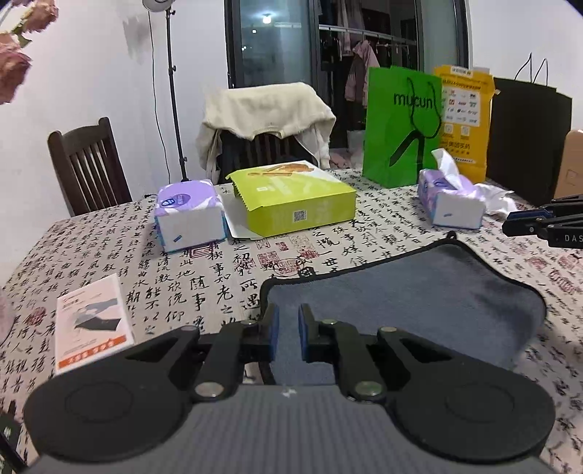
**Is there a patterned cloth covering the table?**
Yes, a patterned tablecloth

**What's the length of the vector from the point at <400, 302> to point <384, 168> (inches)? Digits only.**
15.5

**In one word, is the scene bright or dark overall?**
Bright

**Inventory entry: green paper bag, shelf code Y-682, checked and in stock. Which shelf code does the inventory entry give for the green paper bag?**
Y-682

**Let me know the depth of point <363, 84>. Report lengths in inches. Digits only.**
97.8

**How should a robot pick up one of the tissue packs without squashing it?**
Grip its sides gently

**So is the point at <400, 302> further from the camera than 7.6 inches, would you say? Answer yes or no.**
yes

